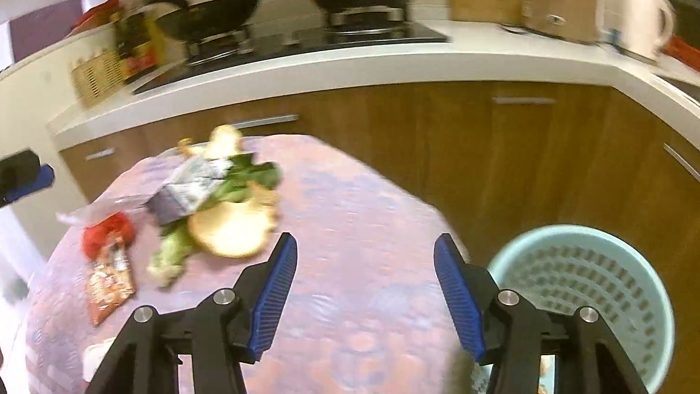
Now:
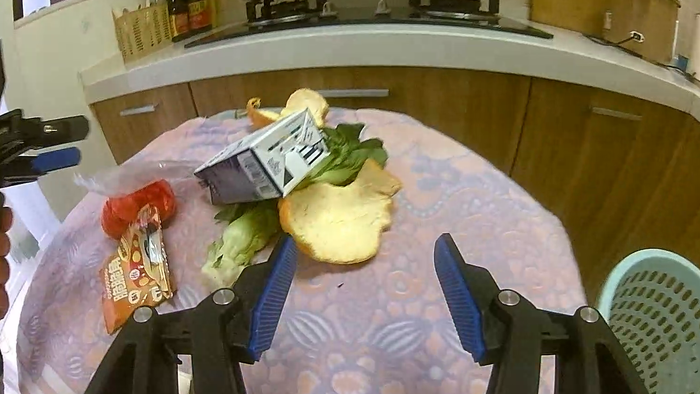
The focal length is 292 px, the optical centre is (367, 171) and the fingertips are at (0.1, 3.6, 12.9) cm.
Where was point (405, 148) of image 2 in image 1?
[296, 165]
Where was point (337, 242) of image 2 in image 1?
[232, 243]
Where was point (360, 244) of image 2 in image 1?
[249, 242]
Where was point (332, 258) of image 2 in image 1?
[228, 254]
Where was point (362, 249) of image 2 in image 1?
[250, 246]
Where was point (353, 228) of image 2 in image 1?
[245, 231]
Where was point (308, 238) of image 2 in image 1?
[211, 241]
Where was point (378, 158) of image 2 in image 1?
[270, 176]
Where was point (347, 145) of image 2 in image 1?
[245, 170]
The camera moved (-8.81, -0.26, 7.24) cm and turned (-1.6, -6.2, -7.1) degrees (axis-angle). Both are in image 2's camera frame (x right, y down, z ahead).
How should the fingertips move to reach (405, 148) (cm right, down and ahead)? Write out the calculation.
Match in image 1: (296, 165)
Lens distortion: small
With the camera's turn undone = (296, 165) rotated by (1.6, 6.2, 7.1) degrees = (330, 150)
Disparity in x = 330 − 405 = -75 px
Pixels from centre = 330 − 367 = -37 px
Depth = (focal length × move right − pixels from centre × move ahead) ÷ disparity = (292 × (-8.81) − (-37) × 7.24) ÷ (-75) = (-2572.52 − (-267.88)) ÷ (-75) = -2304.64 ÷ (-75) = 30.7 cm
Right of the camera = (x − centre x) × depth ÷ focal length = (405 − 367) × 30.7 ÷ 292 = 4.0 cm
Down from the camera = (y − centre y) × depth ÷ focal length = (148 − 171) × 30.7 ÷ 292 = -2.4 cm
From the fingertips = (right, down, depth) − fingertips = (4.0, -2.4, 30.7) − (0.1, 3.6, 12.9) = (3.9, -6.0, 17.8) cm
Between the fingers? no
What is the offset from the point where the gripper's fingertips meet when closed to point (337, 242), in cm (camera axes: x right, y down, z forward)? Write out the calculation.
Match in image 1: (232, 243)
Lens distortion: too large to triangulate
Depth by eye ≈ 20.5 cm
Right of the camera = (x − centre x) × depth ÷ focal length = (337 − 367) × 20.5 ÷ 292 = -2.1 cm
Down from the camera = (y − centre y) × depth ÷ focal length = (242 − 171) × 20.5 ÷ 292 = 5.0 cm
From the fingertips = (right, down, depth) − fingertips = (-2.1, 5.0, 20.5) − (0.1, 3.6, 12.9) = (-2.2, 1.4, 7.6) cm
Between the fingers? no
